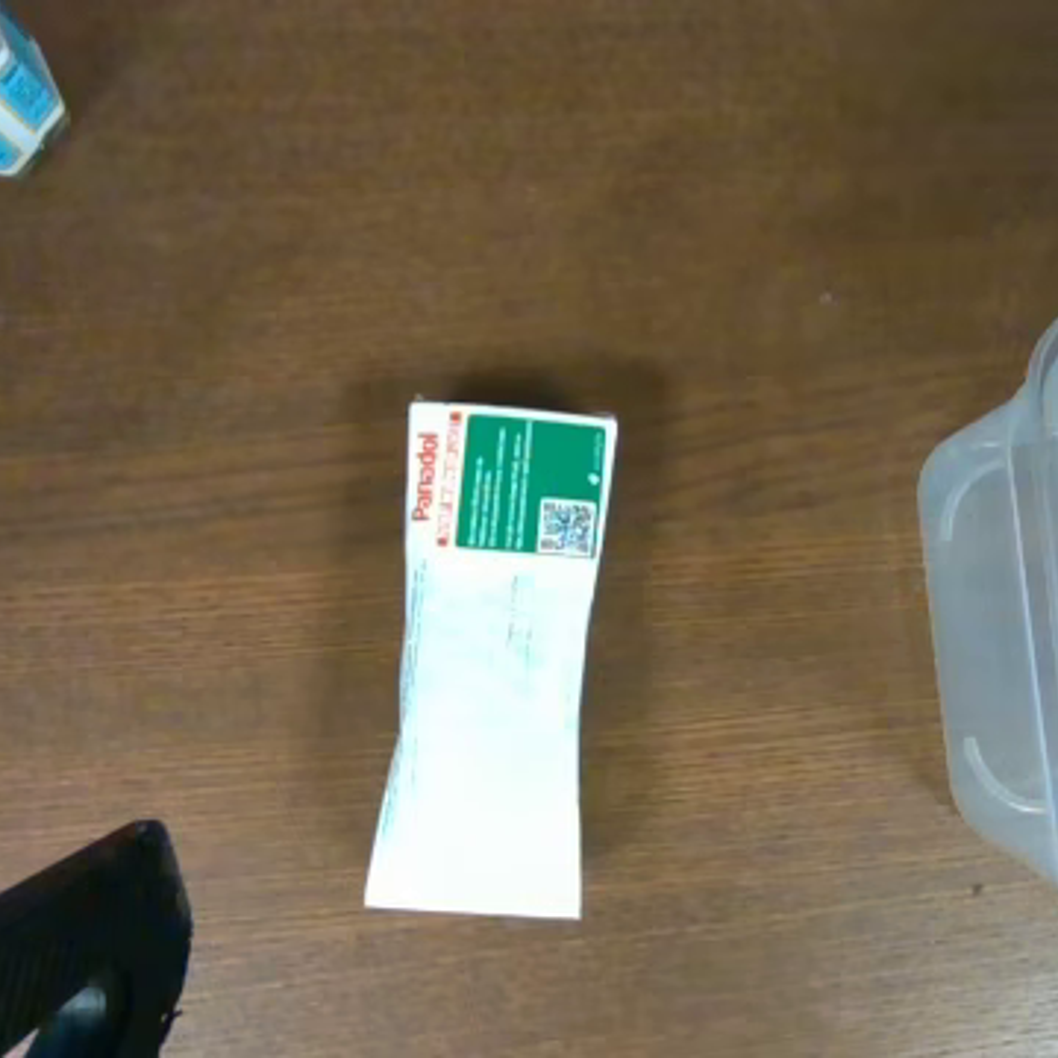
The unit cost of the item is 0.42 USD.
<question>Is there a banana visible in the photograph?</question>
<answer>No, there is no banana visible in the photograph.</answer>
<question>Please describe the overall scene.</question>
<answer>A white Panadol package with a green panel and a QR code lies on a brown wooden surface. A translucent plastic container is partly visible at the right edge, and part of a blue and white object appears in the upper left corner. A black object, likely part of the gripper, extends into the lower left corner.</answer>
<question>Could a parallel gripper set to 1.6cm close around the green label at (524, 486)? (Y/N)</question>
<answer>N.</answer>
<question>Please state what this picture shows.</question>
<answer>The picture shows a white Panadol package on a brown wooden surface, with a translucent plastic container partly visible at the right.</answer>
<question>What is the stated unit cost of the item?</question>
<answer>The stated unit cost of the item is 0.42 USD.</answer>
